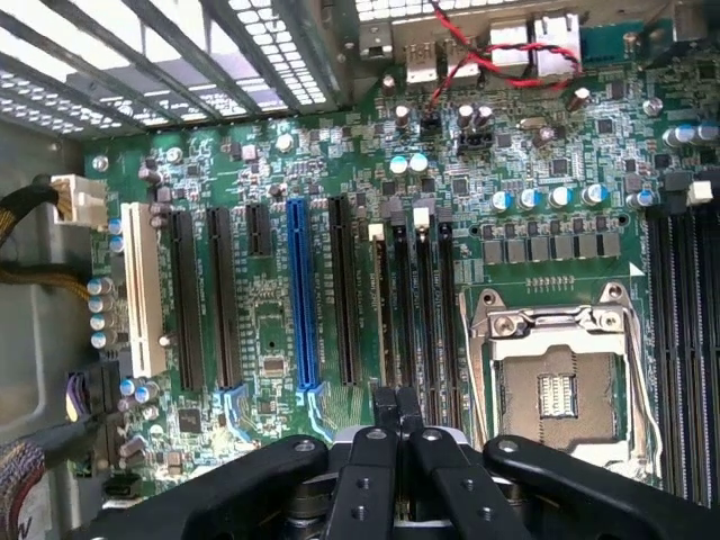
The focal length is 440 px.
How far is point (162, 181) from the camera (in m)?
0.226
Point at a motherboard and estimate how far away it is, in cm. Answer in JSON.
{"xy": [298, 264], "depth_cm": 20.9}
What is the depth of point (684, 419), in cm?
19.7
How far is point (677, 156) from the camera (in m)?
0.196
